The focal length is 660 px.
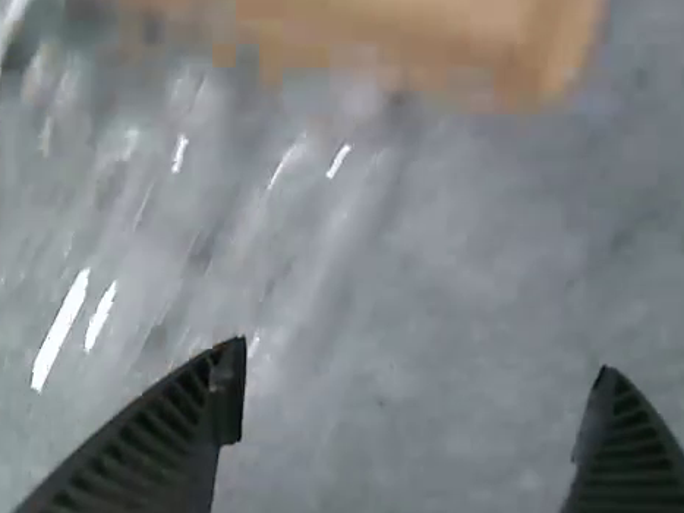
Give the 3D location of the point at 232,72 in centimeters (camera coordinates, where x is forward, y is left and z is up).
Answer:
(23.8, 4.0, 6.6)

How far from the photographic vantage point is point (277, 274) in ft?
0.80

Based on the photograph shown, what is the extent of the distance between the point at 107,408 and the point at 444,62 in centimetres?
17.9

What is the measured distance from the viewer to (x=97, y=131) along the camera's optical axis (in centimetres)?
23.9

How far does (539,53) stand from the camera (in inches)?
9.46

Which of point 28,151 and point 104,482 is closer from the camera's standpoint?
point 104,482

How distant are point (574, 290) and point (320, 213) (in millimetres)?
97

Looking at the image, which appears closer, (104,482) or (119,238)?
(104,482)

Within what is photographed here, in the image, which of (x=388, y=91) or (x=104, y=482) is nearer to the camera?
(x=104, y=482)

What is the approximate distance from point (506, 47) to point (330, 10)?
6.5cm

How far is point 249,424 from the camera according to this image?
0.815ft

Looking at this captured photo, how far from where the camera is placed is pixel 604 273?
245mm

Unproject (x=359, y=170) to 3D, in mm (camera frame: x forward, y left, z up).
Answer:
(240, -6, 31)

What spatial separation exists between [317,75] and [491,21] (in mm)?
65

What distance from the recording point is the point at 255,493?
0.25 metres

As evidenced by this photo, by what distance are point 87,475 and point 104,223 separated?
16.4 cm

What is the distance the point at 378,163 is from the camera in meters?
0.24

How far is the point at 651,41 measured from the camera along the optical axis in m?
0.24

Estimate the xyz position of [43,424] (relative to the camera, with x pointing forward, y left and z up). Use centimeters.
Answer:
(24.9, 11.4, -6.4)

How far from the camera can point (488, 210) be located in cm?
24.2
